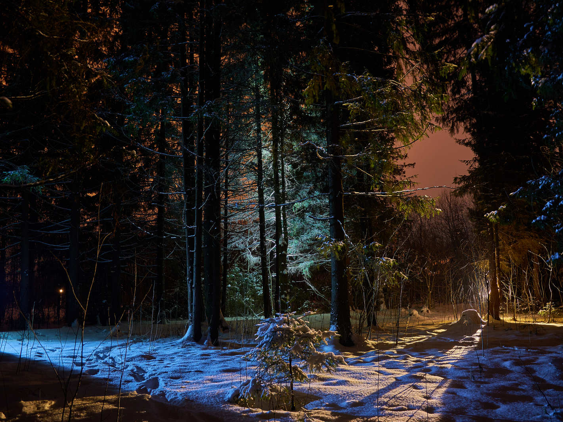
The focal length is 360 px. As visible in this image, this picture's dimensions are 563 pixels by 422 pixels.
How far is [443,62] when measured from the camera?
24.4 ft

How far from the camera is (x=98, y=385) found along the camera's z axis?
4.69m

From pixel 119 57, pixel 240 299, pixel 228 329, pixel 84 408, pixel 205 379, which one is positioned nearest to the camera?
pixel 84 408

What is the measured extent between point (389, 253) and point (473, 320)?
5.34 metres

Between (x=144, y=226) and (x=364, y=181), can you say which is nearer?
(x=364, y=181)

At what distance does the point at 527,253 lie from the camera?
1156cm

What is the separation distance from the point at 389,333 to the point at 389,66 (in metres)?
8.57

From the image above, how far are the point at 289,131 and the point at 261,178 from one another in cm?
200

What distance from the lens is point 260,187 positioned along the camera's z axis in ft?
38.5

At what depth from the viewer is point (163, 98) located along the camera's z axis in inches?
338

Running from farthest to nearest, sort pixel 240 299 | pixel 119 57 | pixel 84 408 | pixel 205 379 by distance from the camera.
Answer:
pixel 240 299 → pixel 119 57 → pixel 205 379 → pixel 84 408

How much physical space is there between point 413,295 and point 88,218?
16.9m

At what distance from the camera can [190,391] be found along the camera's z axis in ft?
14.9

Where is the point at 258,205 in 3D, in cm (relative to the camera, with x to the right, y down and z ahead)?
(-65, -17, 1062)

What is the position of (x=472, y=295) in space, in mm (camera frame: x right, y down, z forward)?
(8011, 3568, 14955)

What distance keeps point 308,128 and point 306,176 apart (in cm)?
209

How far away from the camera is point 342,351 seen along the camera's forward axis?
7349 millimetres

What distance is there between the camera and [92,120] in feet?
16.9

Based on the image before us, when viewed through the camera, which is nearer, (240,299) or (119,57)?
(119,57)

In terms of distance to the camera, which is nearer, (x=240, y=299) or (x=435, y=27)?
(x=435, y=27)

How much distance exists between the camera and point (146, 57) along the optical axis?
329 inches

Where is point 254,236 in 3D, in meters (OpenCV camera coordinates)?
(-1.00, 0.95, 13.57)

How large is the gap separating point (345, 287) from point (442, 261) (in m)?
13.5
